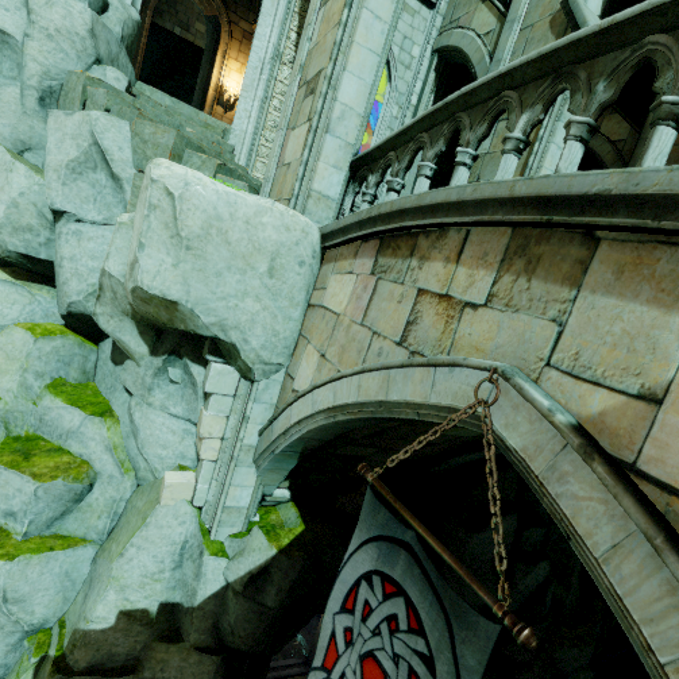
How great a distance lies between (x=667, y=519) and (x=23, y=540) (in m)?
9.52

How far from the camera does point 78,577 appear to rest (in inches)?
321

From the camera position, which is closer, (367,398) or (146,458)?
(367,398)

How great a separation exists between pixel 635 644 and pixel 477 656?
95 cm

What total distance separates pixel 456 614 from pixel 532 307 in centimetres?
218

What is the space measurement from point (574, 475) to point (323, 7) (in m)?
8.72

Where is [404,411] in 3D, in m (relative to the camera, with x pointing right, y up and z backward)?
(0.64, -0.70, -4.11)

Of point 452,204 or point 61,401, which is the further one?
point 61,401

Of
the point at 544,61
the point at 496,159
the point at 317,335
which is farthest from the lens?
the point at 496,159

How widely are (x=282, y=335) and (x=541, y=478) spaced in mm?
4915

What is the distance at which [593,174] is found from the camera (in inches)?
103

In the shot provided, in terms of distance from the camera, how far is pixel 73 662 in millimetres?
7107

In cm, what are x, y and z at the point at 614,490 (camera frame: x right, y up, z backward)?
(142, -78, -206)

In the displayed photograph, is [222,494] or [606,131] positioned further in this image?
[606,131]

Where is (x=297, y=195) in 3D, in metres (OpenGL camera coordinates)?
(-0.61, 2.20, -6.90)

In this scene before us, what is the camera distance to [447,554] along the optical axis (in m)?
2.85

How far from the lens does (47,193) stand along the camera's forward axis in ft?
27.0

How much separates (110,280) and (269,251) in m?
2.76

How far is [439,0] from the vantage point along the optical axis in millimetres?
12836

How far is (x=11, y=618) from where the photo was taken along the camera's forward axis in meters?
7.49

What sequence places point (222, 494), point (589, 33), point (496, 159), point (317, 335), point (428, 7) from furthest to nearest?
point (428, 7), point (496, 159), point (222, 494), point (317, 335), point (589, 33)

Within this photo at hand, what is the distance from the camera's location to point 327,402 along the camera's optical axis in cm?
540

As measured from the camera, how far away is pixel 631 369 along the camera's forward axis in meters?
2.31
